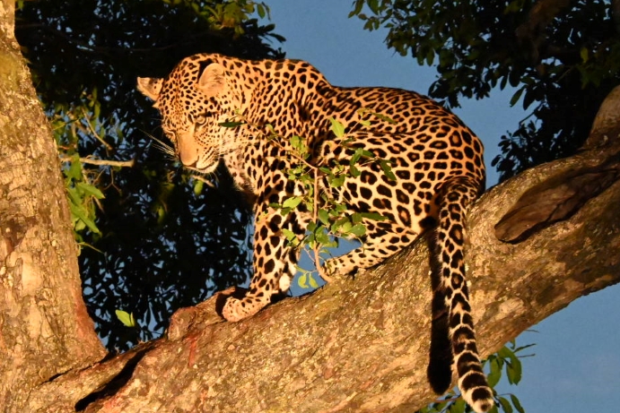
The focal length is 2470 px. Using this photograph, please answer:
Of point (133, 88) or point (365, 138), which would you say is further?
point (133, 88)

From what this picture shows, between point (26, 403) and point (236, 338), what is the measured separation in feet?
3.51

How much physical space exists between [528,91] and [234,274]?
10.8 feet

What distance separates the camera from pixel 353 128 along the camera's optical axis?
1242 centimetres

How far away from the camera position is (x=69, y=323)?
11563 millimetres

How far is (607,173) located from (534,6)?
3.49m

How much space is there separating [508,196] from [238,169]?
3623 millimetres

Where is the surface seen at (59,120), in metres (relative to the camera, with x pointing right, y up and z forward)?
(-1.76, 0.61, 17.30)

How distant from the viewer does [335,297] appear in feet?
34.5

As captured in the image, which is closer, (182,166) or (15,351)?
(15,351)

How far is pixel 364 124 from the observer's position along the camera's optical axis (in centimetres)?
1120

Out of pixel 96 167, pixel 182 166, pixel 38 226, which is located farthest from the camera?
pixel 96 167

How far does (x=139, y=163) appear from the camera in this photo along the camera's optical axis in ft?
53.1

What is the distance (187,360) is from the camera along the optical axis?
1064cm

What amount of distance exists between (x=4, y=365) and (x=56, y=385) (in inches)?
11.7

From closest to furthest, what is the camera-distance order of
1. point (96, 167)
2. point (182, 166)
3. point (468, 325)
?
point (468, 325)
point (182, 166)
point (96, 167)

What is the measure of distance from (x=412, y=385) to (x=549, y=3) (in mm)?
4027

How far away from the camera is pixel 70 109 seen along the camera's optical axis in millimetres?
18270

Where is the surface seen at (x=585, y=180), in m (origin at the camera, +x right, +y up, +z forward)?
(1.19, 0.11, 10.68)

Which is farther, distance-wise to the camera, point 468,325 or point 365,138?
point 365,138

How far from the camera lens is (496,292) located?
33.5ft

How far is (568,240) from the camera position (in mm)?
10274

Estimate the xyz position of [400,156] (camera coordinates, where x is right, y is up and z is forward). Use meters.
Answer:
(0.43, 0.24, 11.66)
